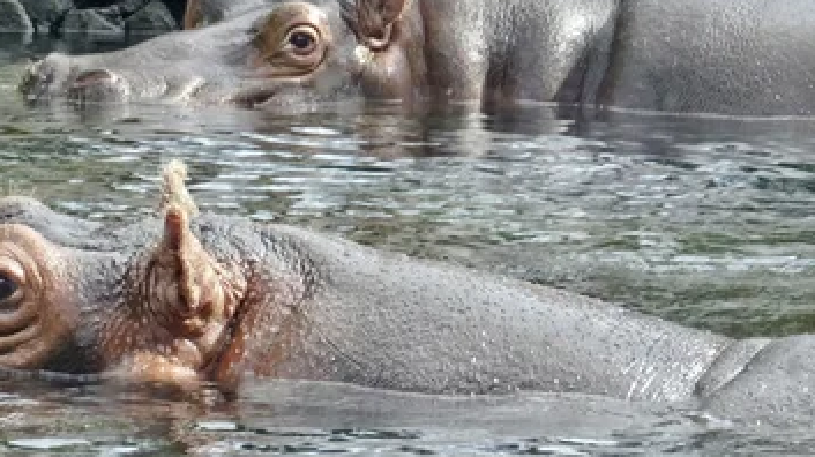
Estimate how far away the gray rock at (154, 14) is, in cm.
1837.5
